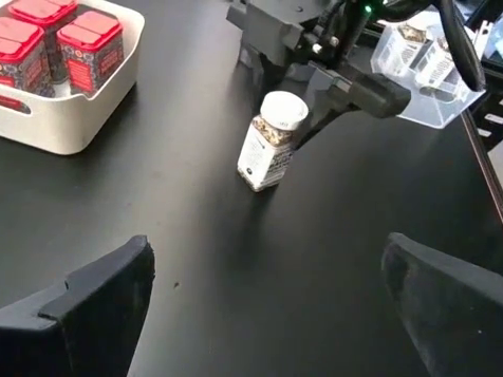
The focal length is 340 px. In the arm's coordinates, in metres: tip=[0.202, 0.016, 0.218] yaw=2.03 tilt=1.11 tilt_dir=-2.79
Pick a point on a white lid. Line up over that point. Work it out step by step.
White lid: at (284, 109)
Going straight down, the gripper lands: below the picture
Gap right in the picture ~ 0.052 m
Gap up in the picture ~ 0.221 m
Picture right, in the arm's axes = (cos(yaw), sin(yaw)) = (cos(2.03), sin(2.03)) = (-0.443, 0.896)
Picture up, in the arm's axes = (-sin(yaw), cos(yaw)) = (-0.896, -0.443)
Move = gap right * picture right + gap up * picture up = 0.052 * (-0.443, 0.896) + 0.221 * (-0.896, -0.443) = (-0.221, -0.051) m
New position = tip + move = (0.202, 0.016) + (-0.221, -0.051) = (-0.019, -0.035) m
Length of the move = sqrt((-0.221)**2 + (-0.051)**2) = 0.227 m
Lined up already (within 0.02 m)? 0.227 >= 0.02, so no
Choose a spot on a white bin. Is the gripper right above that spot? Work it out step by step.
White bin: at (33, 116)
Going straight down, the gripper lands: below the picture
Gap right in the picture ~ -0.181 m
Gap up in the picture ~ 0.212 m
Picture right, in the arm's axes = (cos(yaw), sin(yaw)) = (cos(2.03), sin(2.03)) = (-0.443, 0.896)
Picture up, in the arm's axes = (-sin(yaw), cos(yaw)) = (-0.896, -0.443)
Move = gap right * picture right + gap up * picture up = -0.181 * (-0.443, 0.896) + 0.212 * (-0.896, -0.443) = (-0.110, -0.256) m
New position = tip + move = (0.202, 0.016) + (-0.110, -0.256) = (0.092, -0.240) m
Length of the move = sqrt((-0.110)**2 + (-0.256)**2) = 0.279 m
Lined up (within 0.02 m)? 0.279 >= 0.02, so no
